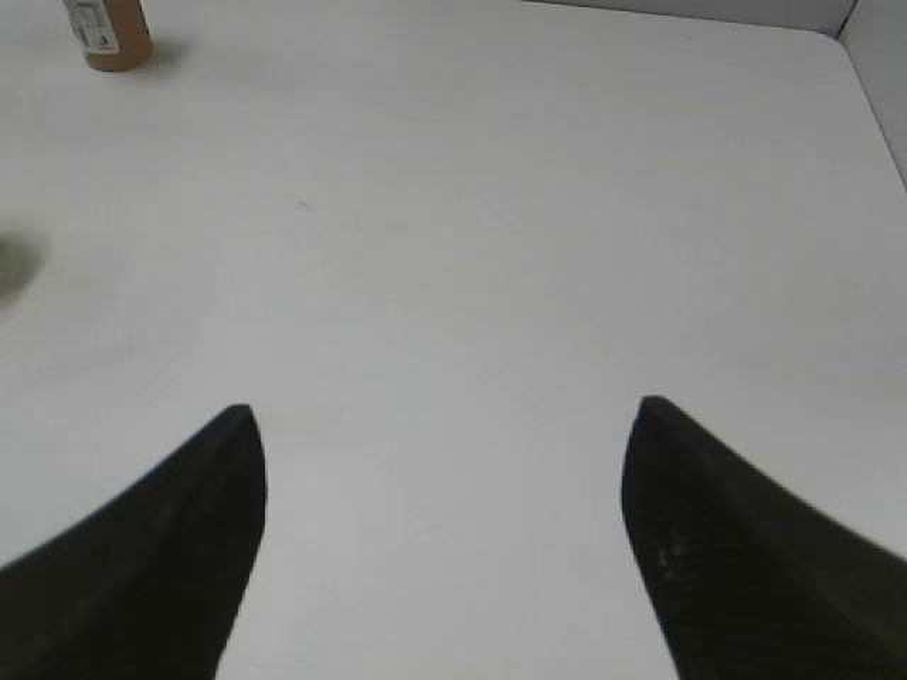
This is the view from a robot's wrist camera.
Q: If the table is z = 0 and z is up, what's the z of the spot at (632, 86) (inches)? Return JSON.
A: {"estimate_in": 0.0}
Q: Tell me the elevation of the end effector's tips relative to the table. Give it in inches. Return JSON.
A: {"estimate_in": 8.0}
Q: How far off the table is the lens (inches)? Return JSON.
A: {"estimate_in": 12.4}
